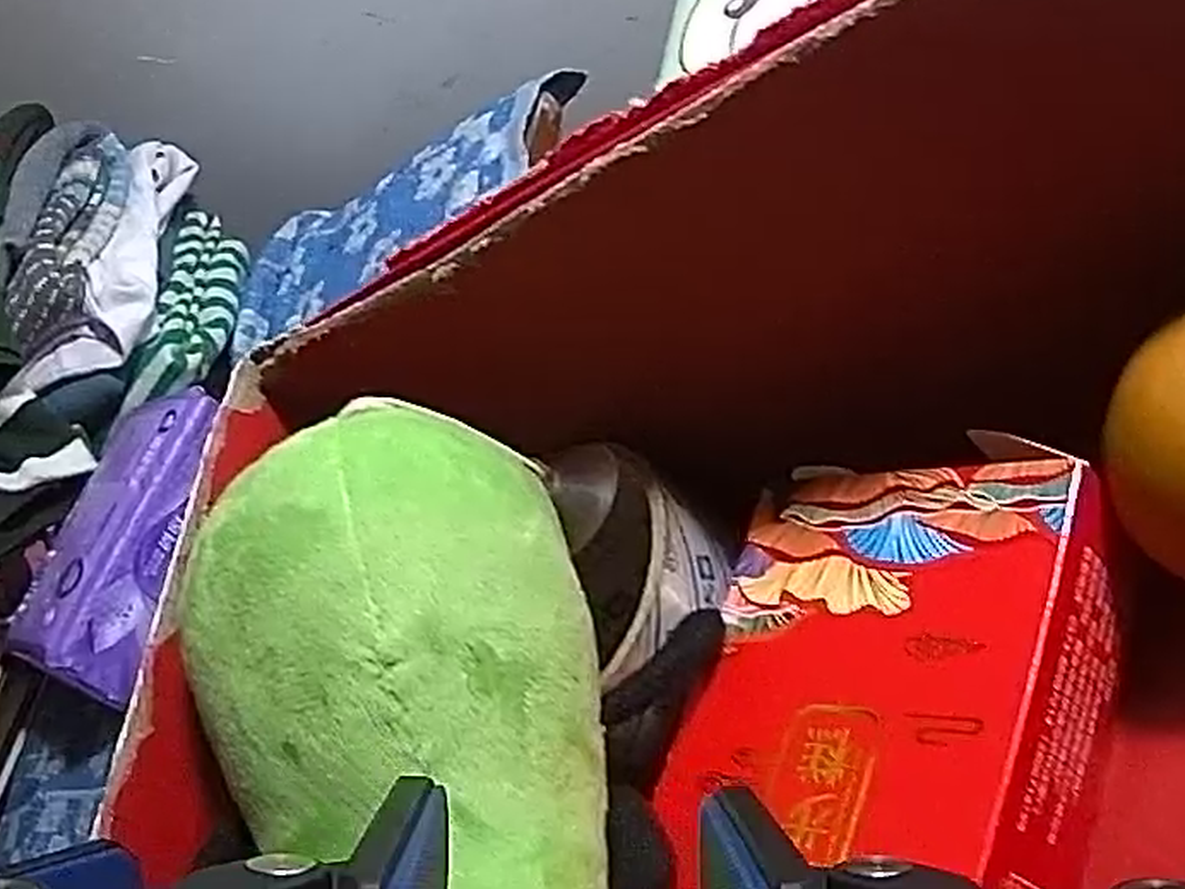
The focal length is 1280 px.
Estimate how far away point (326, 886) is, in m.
0.105
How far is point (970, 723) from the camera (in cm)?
21.3
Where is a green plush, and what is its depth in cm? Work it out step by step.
Position in the image: (387, 617)
Edge pixels: (245, 814), (598, 699)
Apparent span = √((598 - 245)² + (814 - 699)²) = 371 px
True span ≈ 6.9 cm
Distance = focal length × true span / apparent span = 1280 × 6.9 / 371 = 23.8 cm
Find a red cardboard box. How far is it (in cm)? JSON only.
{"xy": [911, 687], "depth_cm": 22.6}
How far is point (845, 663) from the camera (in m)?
0.240
